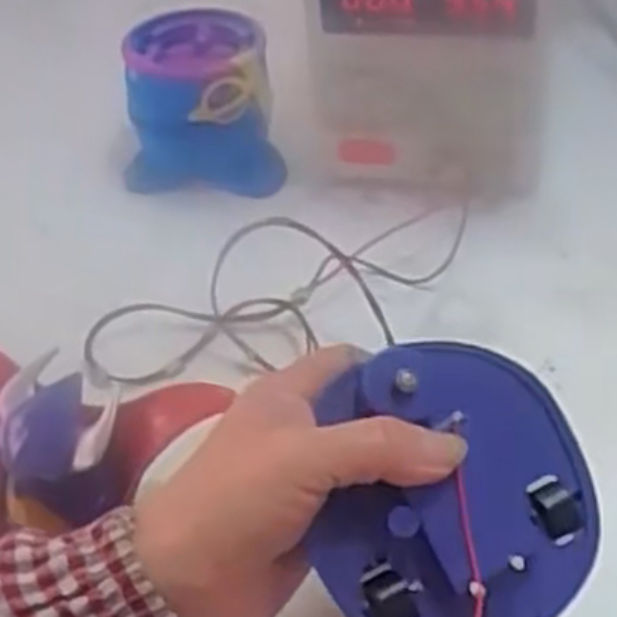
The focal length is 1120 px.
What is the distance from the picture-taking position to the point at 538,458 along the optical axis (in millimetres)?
400

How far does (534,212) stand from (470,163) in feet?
0.146

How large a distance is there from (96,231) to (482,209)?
227 millimetres

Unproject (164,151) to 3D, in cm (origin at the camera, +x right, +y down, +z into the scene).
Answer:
(-8.2, -8.9, 64.9)

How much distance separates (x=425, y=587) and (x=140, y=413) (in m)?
0.152

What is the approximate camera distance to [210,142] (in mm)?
639

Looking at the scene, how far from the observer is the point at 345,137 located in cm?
63.6

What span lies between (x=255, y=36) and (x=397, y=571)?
36.2cm

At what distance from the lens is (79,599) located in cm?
34.9

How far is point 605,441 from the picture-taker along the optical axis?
1.679 feet

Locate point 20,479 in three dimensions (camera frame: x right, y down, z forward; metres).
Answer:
(-0.116, 0.069, 0.448)

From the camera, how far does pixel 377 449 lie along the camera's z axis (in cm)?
36.3

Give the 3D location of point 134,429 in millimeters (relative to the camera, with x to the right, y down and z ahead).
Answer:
(-73, 51, 466)

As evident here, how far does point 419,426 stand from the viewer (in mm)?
380

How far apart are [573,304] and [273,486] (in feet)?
0.877

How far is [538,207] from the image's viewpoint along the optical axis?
0.619 m

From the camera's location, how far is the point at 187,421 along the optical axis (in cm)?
46.2
